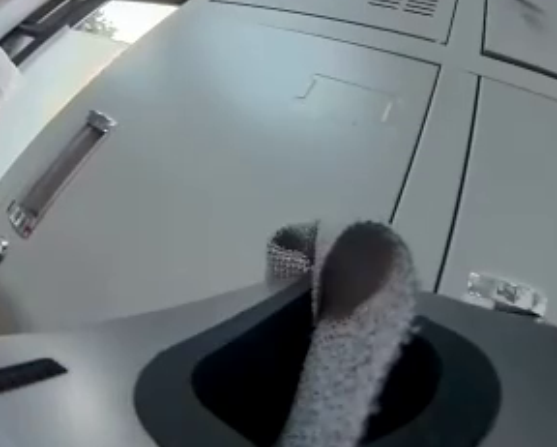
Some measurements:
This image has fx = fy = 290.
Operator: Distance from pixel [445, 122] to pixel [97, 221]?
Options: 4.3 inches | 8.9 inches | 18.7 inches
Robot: 8.9 inches
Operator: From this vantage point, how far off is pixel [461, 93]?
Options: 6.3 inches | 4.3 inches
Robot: 6.3 inches
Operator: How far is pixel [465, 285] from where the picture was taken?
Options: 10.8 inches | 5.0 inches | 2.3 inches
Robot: 5.0 inches
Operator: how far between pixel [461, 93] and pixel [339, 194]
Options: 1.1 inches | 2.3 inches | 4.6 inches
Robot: 4.6 inches
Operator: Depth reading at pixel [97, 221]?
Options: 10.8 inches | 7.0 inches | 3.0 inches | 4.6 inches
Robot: 7.0 inches
